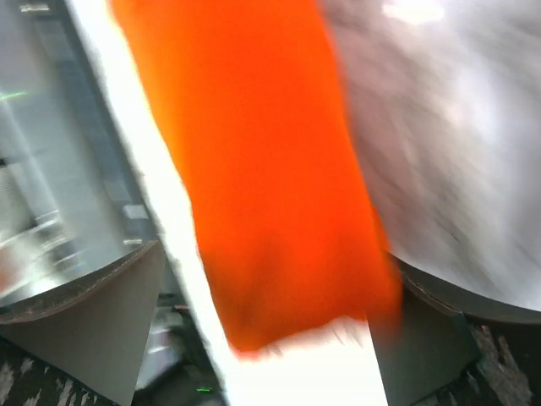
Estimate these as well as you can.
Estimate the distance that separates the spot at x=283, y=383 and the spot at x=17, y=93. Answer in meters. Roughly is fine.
approx 0.56 meters
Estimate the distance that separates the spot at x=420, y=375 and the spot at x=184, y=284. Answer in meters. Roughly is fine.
approx 0.29 meters
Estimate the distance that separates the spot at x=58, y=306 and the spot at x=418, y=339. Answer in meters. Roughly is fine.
approx 0.09 meters
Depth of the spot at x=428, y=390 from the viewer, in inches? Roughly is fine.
About 3 inches.
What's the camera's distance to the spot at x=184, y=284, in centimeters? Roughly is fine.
34 centimeters or so.
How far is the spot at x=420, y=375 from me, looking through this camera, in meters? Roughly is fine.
I'd estimate 0.08 meters.
